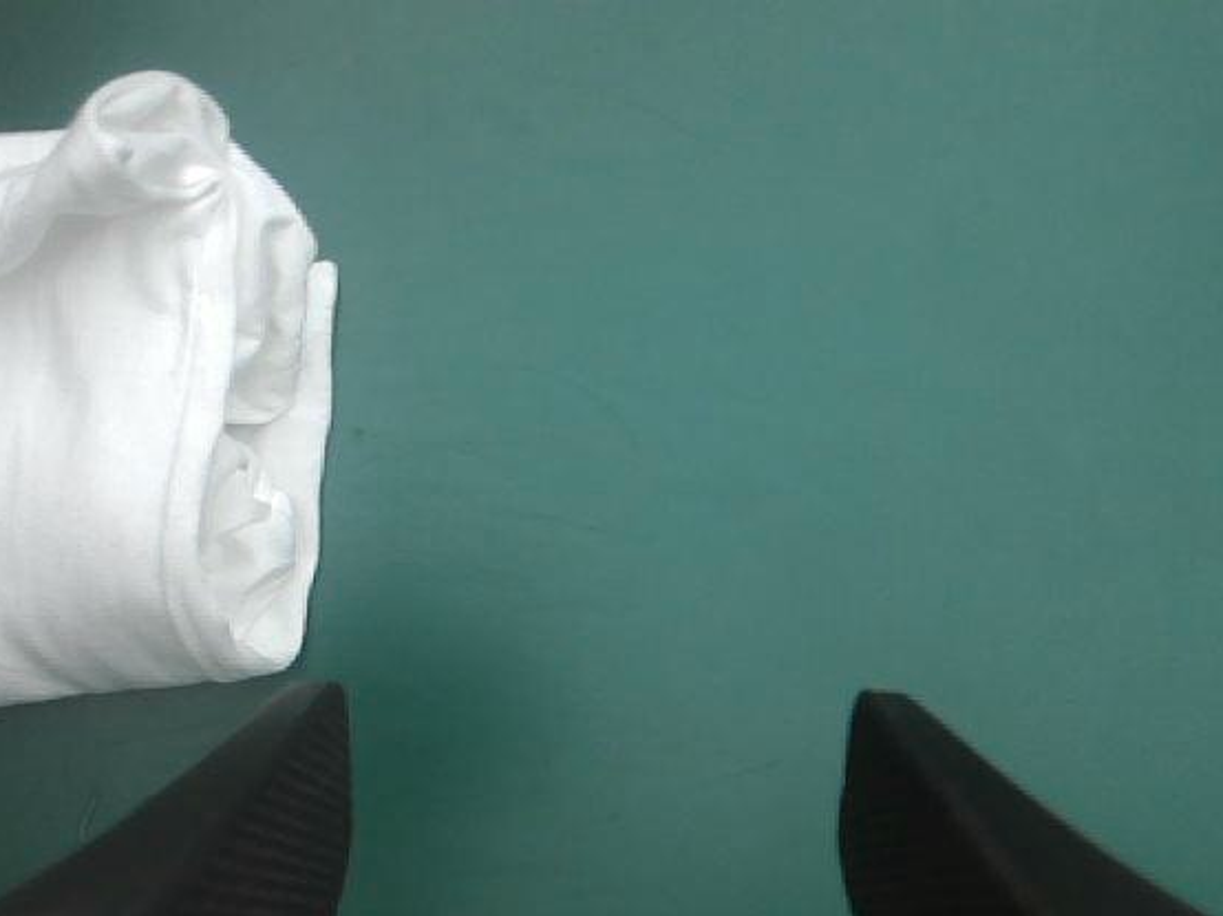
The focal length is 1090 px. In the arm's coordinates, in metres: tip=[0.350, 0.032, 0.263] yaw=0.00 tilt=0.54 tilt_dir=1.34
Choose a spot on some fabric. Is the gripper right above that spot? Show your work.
Fabric: pixel (67, 252)
Where the gripper would land: (497, 696)
Error right in the picture: about -0.105 m
Error up in the picture: about 0.101 m
Picture right, in the arm's axes = (cos(yaw), sin(yaw)) = (cos(0.00), sin(0.00)) = (1.000, 0.000)
Picture up, in the arm's axes = (-sin(yaw), cos(yaw)) = (0.000, 1.000)
Move = error right * picture right + error up * picture up = -0.105 * (1.000, 0.000) + 0.101 * (0.000, 1.000) = (-0.105, 0.101) m
Goal = tip + move = (0.350, 0.032) + (-0.105, 0.101) = (0.245, 0.133) m
Distance to move = sqrt((-0.105)^2 + 0.101^2) = 0.146 m
Lined up (within 0.02 m)? 0.146 >= 0.02, so no
